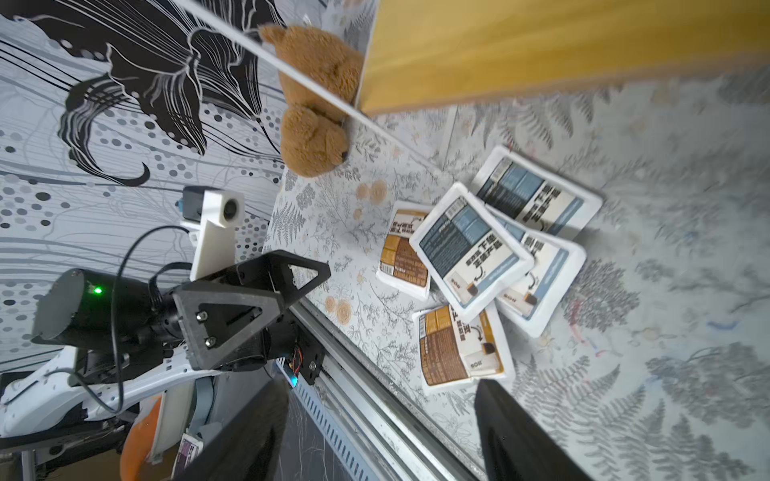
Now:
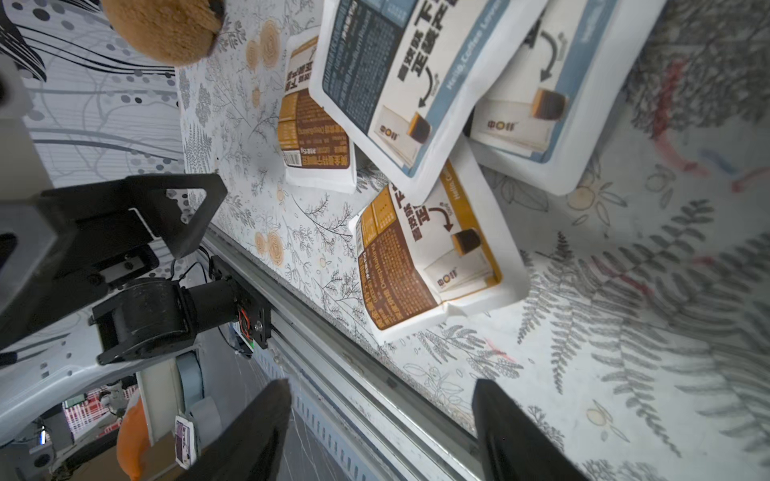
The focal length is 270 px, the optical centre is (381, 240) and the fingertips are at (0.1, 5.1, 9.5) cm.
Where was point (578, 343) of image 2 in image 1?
[536, 413]
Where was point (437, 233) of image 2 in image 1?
[474, 340]
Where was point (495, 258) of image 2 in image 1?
[501, 360]
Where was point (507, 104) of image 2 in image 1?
[514, 291]
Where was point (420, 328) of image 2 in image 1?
[450, 390]
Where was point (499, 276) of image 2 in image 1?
[502, 369]
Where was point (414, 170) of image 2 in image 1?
[466, 306]
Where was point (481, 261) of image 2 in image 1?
[494, 360]
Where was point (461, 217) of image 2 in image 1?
[486, 335]
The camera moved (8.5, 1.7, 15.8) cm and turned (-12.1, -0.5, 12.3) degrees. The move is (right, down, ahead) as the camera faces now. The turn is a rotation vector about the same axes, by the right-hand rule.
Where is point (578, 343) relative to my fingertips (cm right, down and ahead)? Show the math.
Same point in image 1: (536, 413)
Lens distortion: small, but non-square pixels can throw off triangulation
Depth by eye: about 13.2 cm
Right of the camera: about 9.7 cm
Down from the camera: about 4.7 cm
From the fingertips = (right, down, depth) - fingertips = (9.7, 4.7, 13.2) - (0.1, 5.1, 9.5) = (9.6, -0.4, 3.7) cm
Between the fingers? no
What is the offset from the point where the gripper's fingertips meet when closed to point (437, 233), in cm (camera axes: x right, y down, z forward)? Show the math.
Same point in image 1: (474, 340)
Lens distortion: small
Without the rotation = (474, 340) rotated by (12.1, 0.5, -12.3) degrees = (485, 259)
Shift in x = 485 - 437 = 48 px
Pixels from centre = 485 - 381 = 104 px
Depth = (focal length * move right - pixels from centre * move ahead) / shift = (270 * 8.5 - 104 * 15.8) / 48 = (2295 - 1643.2) / 48 = 651.8 / 48 = 13.6 cm
Right of the camera = (x - centre x) * depth / focal length = (437 - 381) * 13.6 / 270 = 2.8 cm
Down from the camera = (y - centre y) * depth / focal length = (233 - 240) * 13.6 / 270 = -0.4 cm
From the fingertips = (right, down, depth) - fingertips = (2.8, -0.4, 13.6) - (0.1, 5.1, 9.5) = (2.7, -5.5, 4.1) cm
Between the fingers? no
